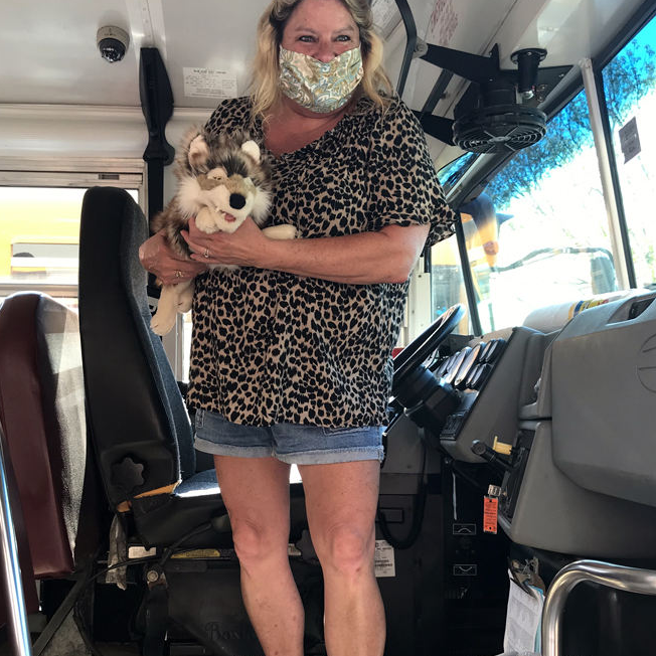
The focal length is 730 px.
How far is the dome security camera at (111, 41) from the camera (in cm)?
305.3
